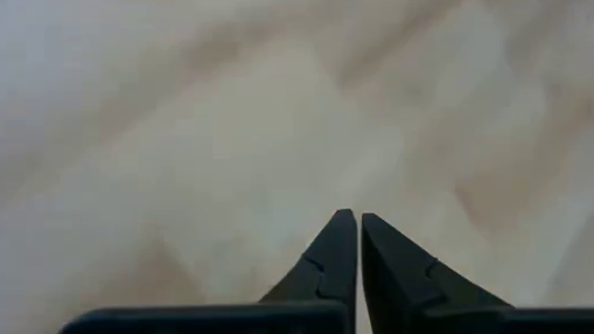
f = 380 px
In this image, the depth of point [141, 83] is roughly 0.197 metres.
In this image, the depth of point [410, 187] is roughly 0.223 metres.
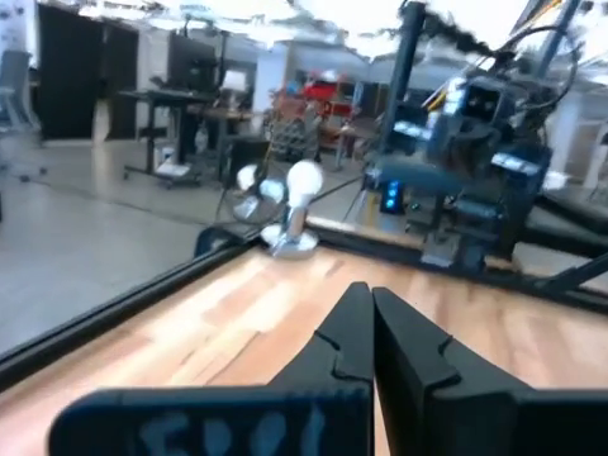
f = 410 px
In this image, the depth of point [199, 127] is roughly 4.485 metres.
In this image, the depth of point [348, 378] is roughly 0.060 metres.
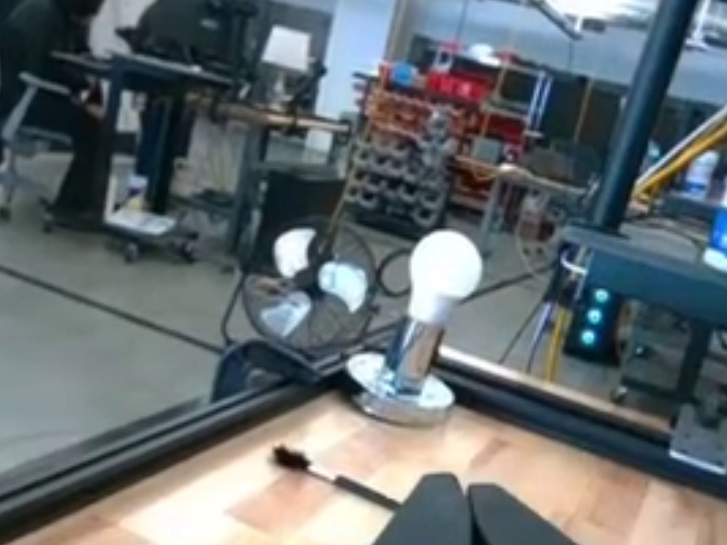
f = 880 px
In this image, the depth of point [643, 475] is roughly 0.535 metres.
In this image, the depth of point [14, 298] is roughly 2.449 metres.
